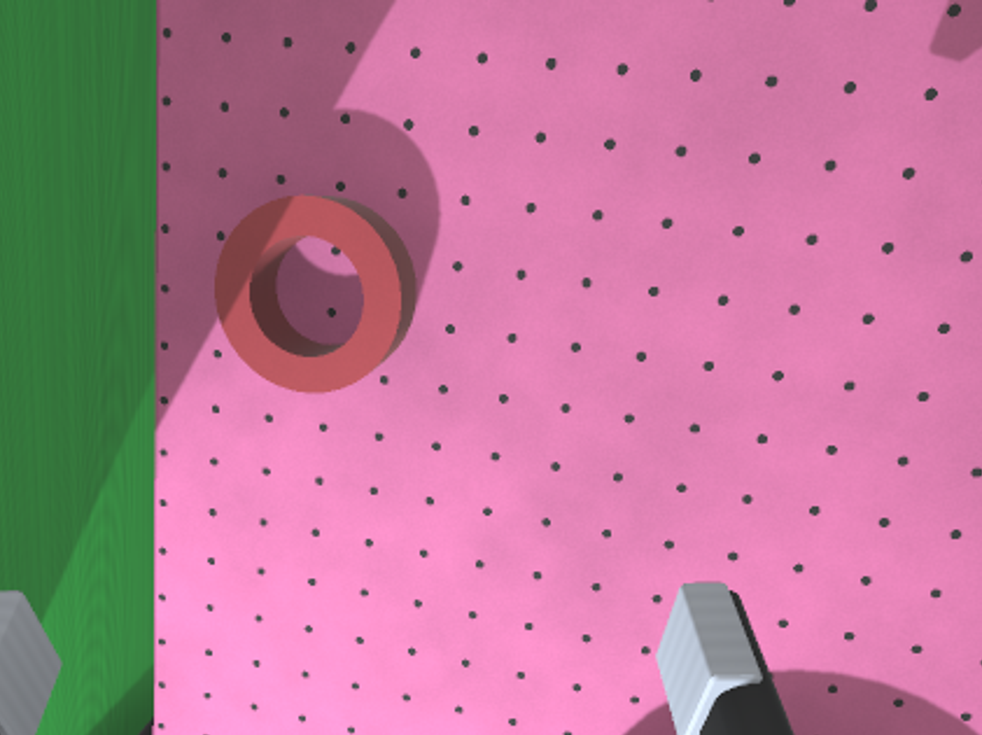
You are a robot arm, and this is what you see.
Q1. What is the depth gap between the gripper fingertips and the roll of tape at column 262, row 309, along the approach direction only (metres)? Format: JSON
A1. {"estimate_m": 0.109}

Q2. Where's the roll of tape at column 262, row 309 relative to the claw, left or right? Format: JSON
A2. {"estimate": "left"}

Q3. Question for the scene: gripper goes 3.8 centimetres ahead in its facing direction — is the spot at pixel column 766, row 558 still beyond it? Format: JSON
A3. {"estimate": true}

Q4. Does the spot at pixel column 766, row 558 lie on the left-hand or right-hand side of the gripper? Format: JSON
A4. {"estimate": "right"}

